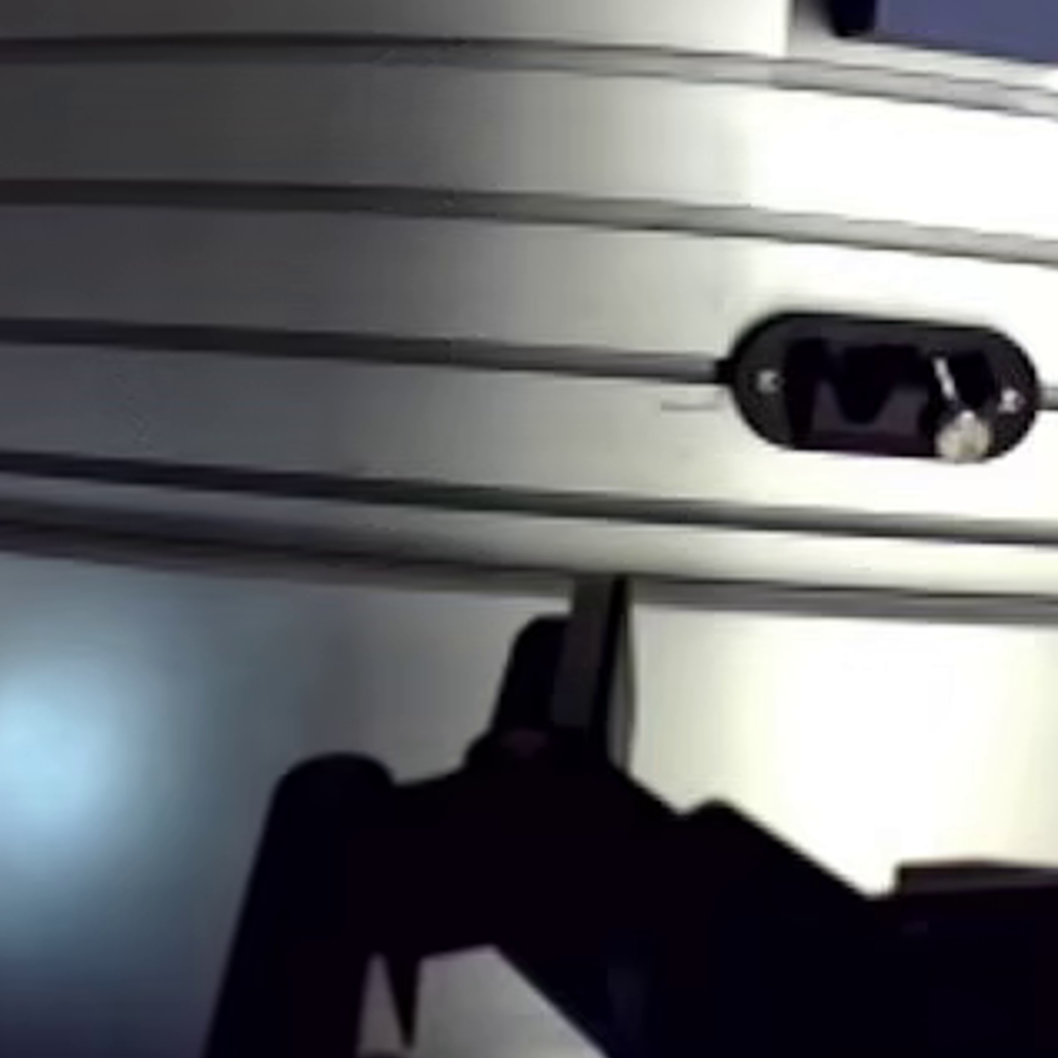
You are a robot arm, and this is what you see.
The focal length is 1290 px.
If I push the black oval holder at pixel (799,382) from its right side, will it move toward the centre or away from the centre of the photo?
Toward the centre.
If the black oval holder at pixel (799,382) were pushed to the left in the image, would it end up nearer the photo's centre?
Yes.
